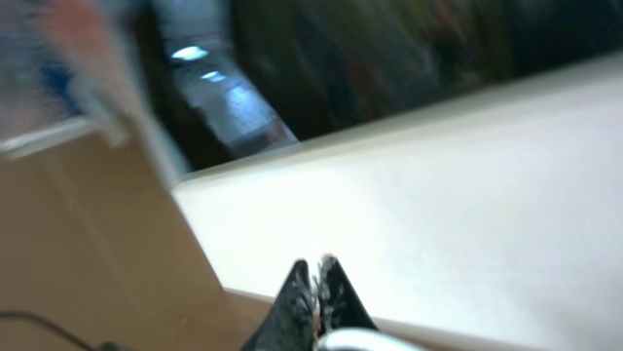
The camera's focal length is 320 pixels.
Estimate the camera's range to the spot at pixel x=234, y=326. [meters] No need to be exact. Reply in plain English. The distance between the lens and the spot at pixel x=234, y=326 is 0.81 m.
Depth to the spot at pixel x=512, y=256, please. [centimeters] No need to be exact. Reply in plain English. The spot at pixel x=512, y=256 sits 42 cm from the camera.
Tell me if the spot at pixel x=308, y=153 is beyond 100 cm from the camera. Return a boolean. false
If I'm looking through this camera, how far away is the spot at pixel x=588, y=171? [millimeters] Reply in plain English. From the viewpoint of this photo, the spot at pixel x=588, y=171 is 329 mm away.
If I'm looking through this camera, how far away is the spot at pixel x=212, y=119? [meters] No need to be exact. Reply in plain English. The range from the camera to the spot at pixel x=212, y=119 is 0.77 m.
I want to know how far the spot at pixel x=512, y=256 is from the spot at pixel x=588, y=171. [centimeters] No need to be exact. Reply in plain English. The distance of the spot at pixel x=512, y=256 from the spot at pixel x=588, y=171 is about 14 cm.
